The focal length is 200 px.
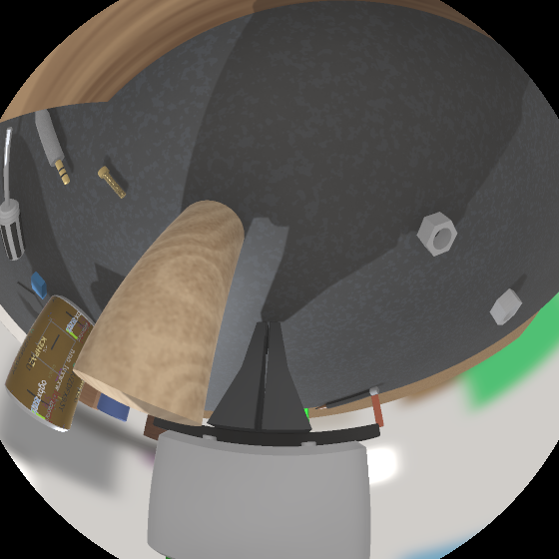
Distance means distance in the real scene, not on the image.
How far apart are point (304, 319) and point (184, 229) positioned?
8.2cm

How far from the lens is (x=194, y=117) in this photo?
4.5 cm

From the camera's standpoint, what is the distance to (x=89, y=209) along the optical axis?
0.202ft

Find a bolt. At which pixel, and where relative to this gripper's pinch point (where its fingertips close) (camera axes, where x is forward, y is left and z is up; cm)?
(111, 181), offset (-5.7, 6.1, 6.5)

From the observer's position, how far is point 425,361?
0.171m

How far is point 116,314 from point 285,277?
0.233ft

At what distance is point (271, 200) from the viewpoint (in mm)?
66

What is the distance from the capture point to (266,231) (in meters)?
0.075

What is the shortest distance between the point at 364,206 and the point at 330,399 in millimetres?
258

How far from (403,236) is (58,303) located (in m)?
0.250

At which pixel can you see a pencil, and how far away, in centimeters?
(350,398), 21.9 centimeters

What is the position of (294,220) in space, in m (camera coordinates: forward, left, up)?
(0.071, -0.006, 0.022)

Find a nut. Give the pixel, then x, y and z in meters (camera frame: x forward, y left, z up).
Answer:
(442,238), at (0.068, -0.074, 0.019)

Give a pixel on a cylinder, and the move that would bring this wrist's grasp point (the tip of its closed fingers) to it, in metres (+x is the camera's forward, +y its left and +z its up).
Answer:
(168, 318), offset (-0.079, 0.013, 0.019)

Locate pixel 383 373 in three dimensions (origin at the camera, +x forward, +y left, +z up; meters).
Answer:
(0.178, -0.112, -0.101)

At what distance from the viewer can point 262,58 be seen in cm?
3.3

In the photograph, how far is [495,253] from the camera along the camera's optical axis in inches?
2.93

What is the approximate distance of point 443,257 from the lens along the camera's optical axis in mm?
80
